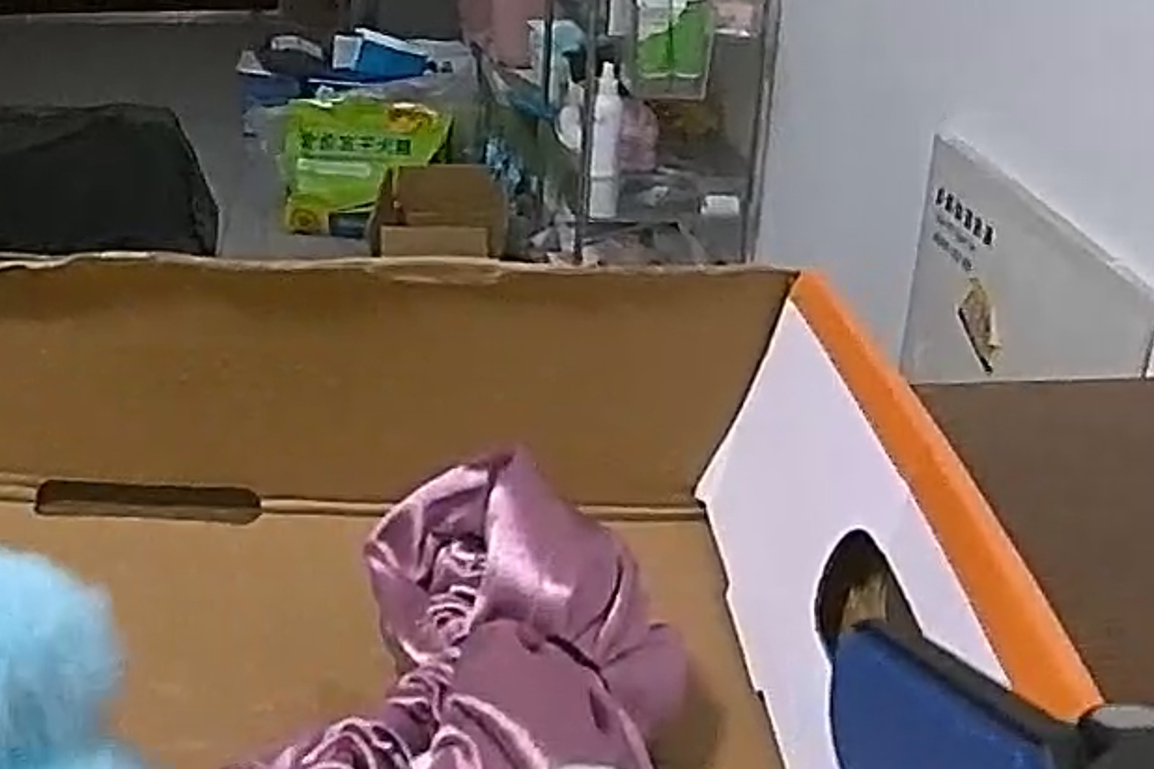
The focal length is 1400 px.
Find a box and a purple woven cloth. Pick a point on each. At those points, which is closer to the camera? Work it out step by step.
Box: pixel (452, 206), depth: about 205.7 cm
Purple woven cloth: pixel (525, 635), depth: about 21.6 cm
Compare the depths: 21.6 < 205.7
Closer to the camera: purple woven cloth
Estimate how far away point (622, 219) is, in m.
1.92
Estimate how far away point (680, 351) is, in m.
0.33
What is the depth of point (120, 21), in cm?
452.4
